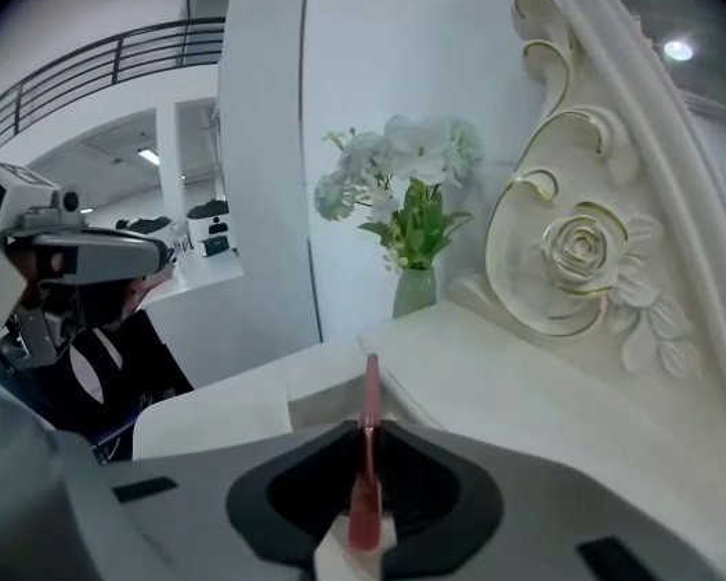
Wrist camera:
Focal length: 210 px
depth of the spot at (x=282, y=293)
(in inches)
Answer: ~30.6 inches.
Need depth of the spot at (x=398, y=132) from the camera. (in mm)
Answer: ~132 millimetres.
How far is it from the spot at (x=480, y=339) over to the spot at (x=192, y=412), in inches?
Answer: ~13.3 inches.
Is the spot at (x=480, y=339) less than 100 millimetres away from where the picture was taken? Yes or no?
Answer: No.
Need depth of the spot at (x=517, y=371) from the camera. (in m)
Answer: ~0.136 metres.
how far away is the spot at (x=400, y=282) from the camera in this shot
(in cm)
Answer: ~26.1 centimetres.
